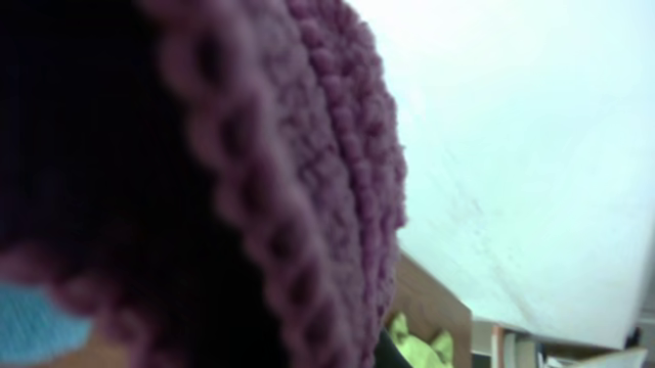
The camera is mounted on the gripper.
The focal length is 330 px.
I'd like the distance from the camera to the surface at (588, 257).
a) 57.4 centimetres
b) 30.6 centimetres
a)
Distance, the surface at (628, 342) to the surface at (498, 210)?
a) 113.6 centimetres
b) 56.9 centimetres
a)
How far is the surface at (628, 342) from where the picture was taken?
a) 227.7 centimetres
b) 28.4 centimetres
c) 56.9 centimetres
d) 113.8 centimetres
d)
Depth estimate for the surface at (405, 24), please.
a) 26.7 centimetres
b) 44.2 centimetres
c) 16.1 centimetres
a)
